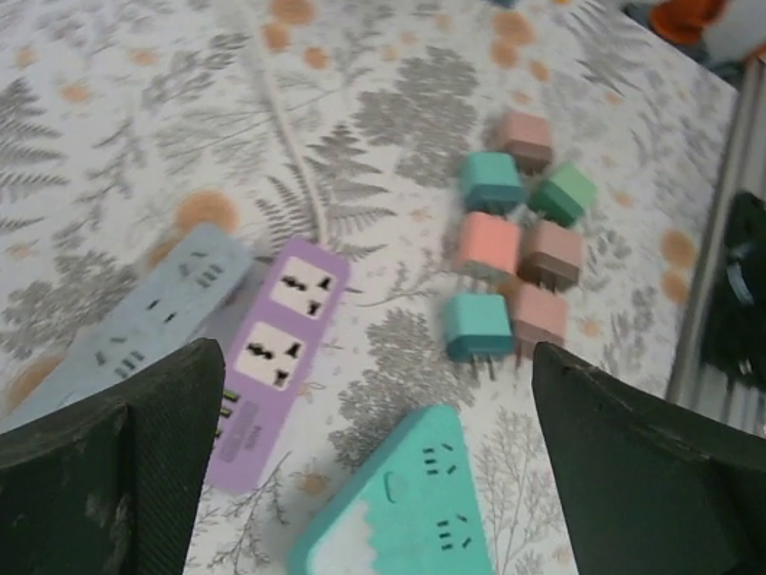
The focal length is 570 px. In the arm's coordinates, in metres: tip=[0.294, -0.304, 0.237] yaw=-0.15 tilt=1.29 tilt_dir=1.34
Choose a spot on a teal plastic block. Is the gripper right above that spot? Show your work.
Teal plastic block: pixel (394, 553)
Spot straight below the gripper: (282, 451)
Error right in the picture ≈ 0.061 m
Error up in the picture ≈ -0.056 m
Picture right, in the arm's axes = (cos(yaw), sin(yaw)) = (cos(-0.15), sin(-0.15)) = (0.989, -0.149)
Picture up, in the arm's axes = (-sin(yaw), cos(yaw)) = (0.149, 0.989)
Move = error right · picture right + error up · picture up = 0.061 · (0.989, -0.149) + (-0.056) · (0.149, 0.989) = (0.052, -0.064) m
Goal = tip + move = (0.294, -0.304) + (0.052, -0.064) = (0.346, -0.368) m
Length of the move = √(0.052² + (-0.064)²) = 0.082 m
Lined up (within 0.02 m)? 0.082 ≥ 0.02, so no
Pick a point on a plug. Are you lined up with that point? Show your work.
Plug: pixel (523, 135)
Spot straight below the gripper: (282, 451)
Error right in the picture ≈ 0.180 m
Error up in the picture ≈ 0.259 m
Picture right, in the arm's axes = (cos(yaw), sin(yaw)) = (cos(-0.15), sin(-0.15)) = (0.989, -0.149)
Picture up, in the arm's axes = (-sin(yaw), cos(yaw)) = (0.149, 0.989)
Move = error right · picture right + error up · picture up = 0.180 · (0.989, -0.149) + 0.259 · (0.149, 0.989) = (0.217, 0.229) m
Goal = tip + move = (0.294, -0.304) + (0.217, 0.229) = (0.511, -0.075) m
Length of the move = √(0.217² + 0.229²) = 0.315 m
Lined up (within 0.02 m)? 0.315 ≥ 0.02, so no
